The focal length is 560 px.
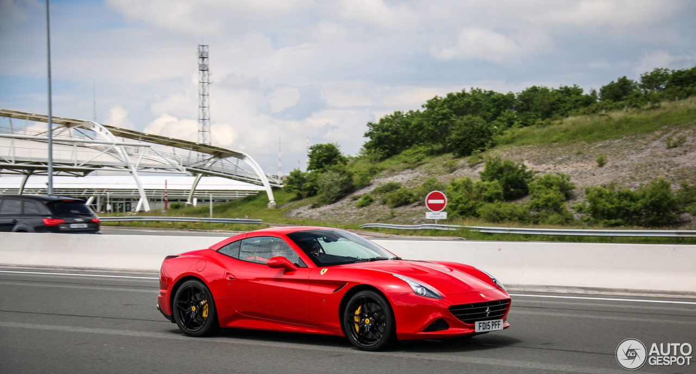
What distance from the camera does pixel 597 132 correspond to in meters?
47.2

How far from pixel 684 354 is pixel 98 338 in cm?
630

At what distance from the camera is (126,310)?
27.9 ft

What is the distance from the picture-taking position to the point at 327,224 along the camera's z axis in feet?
122

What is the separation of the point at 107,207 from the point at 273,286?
7021 centimetres

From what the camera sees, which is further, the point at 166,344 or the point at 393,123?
the point at 393,123

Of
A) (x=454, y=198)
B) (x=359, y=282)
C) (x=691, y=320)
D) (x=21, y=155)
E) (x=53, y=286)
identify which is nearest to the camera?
(x=359, y=282)

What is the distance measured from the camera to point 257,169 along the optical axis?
58438 millimetres

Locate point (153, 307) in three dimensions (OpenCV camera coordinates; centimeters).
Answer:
(-305, 189, 880)

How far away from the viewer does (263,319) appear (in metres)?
6.29

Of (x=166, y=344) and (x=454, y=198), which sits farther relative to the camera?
(x=454, y=198)

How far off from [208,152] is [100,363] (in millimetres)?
54101

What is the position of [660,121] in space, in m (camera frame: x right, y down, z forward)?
(24.79, -5.18, 44.56)

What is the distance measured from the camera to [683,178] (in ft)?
113

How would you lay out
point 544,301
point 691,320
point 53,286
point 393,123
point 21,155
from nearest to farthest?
point 691,320
point 544,301
point 53,286
point 21,155
point 393,123

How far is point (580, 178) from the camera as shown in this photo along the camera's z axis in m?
39.5

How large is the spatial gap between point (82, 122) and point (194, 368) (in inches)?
2016

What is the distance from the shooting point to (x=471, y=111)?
76.0 m

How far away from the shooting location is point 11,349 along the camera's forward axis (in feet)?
19.9

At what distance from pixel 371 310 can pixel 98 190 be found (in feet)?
251

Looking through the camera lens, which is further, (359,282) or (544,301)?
(544,301)

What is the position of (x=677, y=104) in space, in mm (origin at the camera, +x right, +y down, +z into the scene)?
(27559, -6873, 47000)

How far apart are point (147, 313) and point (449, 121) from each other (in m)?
58.4
